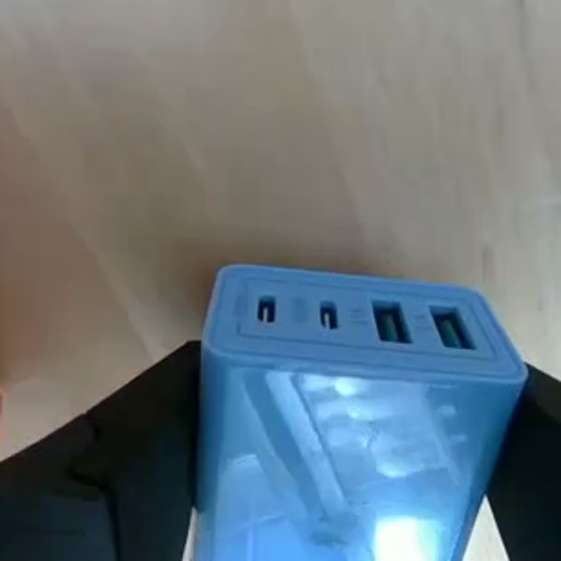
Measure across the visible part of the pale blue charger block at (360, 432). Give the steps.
Physical size ≈ 4.3 cm
Edge pixels: (199, 425), (504, 439)
Size in pixels = √((504 − 199)² + (439 − 425)²) = 305 px
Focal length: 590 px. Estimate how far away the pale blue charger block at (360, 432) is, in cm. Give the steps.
Depth = focal length × physical size / size in pixels = 590 × 4.3 / 305 = 8.3 cm
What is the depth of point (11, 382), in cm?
12.3
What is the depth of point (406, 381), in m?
0.079
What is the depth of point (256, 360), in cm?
7.8
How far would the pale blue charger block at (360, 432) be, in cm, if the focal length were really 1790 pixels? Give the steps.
Depth = focal length × physical size / size in pixels = 1790 × 4.3 / 305 = 25.2 cm
